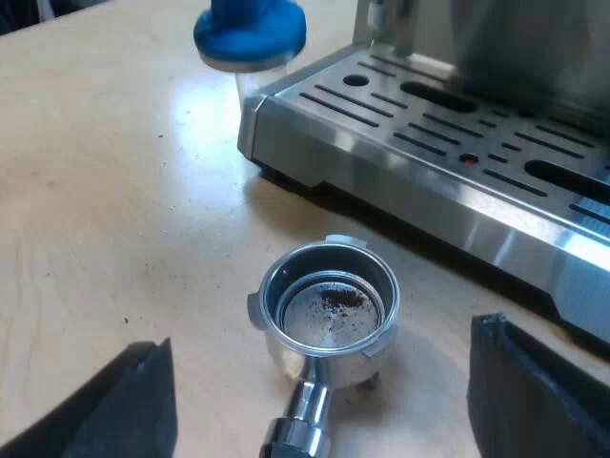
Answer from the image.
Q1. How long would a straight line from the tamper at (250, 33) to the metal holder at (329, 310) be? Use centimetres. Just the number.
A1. 12.6

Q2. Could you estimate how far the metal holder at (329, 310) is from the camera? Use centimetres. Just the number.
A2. 26.4

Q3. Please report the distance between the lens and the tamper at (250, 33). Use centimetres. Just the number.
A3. 25.2

